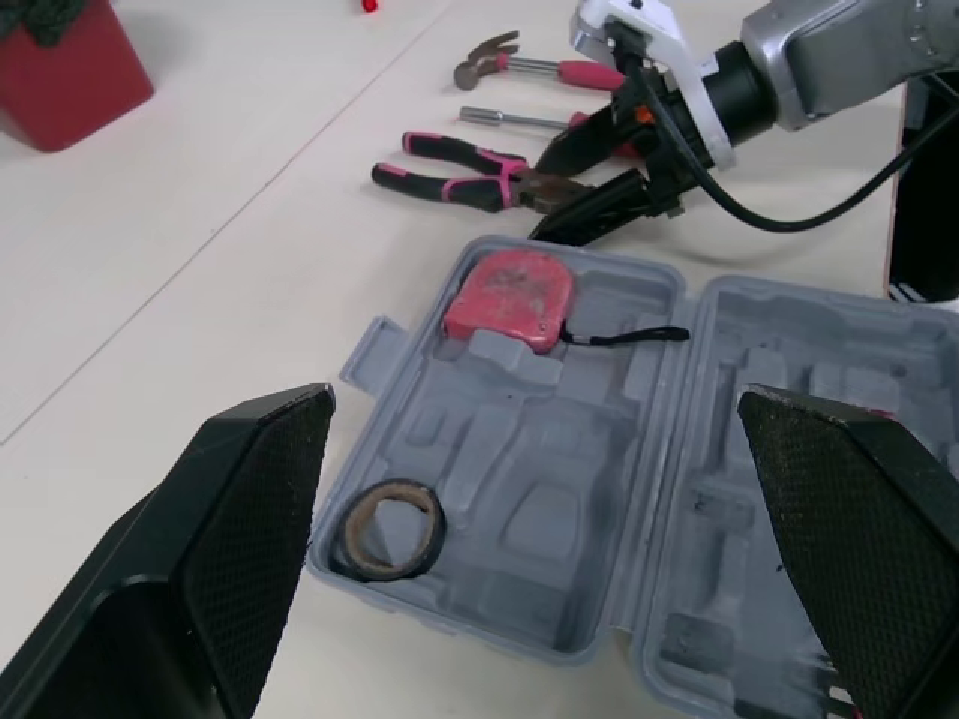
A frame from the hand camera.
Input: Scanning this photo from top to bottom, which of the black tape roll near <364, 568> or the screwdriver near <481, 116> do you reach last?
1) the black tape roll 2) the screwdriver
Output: 1) the black tape roll
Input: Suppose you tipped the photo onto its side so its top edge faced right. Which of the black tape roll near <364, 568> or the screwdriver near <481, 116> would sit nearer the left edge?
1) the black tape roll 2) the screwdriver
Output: 1) the black tape roll
